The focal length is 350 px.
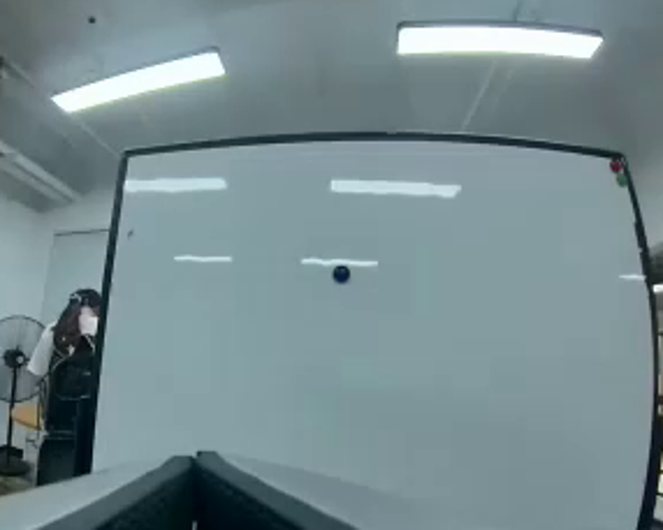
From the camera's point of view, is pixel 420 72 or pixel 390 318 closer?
pixel 390 318

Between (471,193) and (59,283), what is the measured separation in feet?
10.776

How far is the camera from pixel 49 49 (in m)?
1.992

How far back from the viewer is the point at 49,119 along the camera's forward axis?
2298mm

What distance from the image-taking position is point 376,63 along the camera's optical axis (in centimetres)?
271.7

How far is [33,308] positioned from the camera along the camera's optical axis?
2.461 meters

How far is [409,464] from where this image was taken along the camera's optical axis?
577 mm

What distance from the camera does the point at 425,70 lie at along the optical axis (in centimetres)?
281.1

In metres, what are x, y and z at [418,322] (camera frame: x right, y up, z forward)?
(0.154, -0.099, 0.642)

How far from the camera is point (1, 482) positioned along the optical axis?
1.523 m

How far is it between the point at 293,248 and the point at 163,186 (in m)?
0.305

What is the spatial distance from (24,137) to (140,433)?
126.01 inches

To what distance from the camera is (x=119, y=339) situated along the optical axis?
575mm

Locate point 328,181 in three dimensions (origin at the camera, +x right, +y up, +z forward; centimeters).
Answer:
(-0.3, 16.1, 69.5)

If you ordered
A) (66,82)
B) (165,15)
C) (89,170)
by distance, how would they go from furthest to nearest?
(89,170) > (66,82) > (165,15)

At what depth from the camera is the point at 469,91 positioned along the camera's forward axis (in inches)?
120.04

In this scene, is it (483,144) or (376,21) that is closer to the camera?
(483,144)

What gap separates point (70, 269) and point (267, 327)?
295.4 cm

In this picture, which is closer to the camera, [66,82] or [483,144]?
[483,144]

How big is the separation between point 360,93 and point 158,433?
307.3 cm

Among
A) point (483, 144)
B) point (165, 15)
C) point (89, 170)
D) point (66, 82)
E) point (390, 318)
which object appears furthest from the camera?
point (89, 170)

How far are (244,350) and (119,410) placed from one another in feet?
0.893

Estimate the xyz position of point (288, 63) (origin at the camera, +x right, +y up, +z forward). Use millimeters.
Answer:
(-248, 1595, 2620)
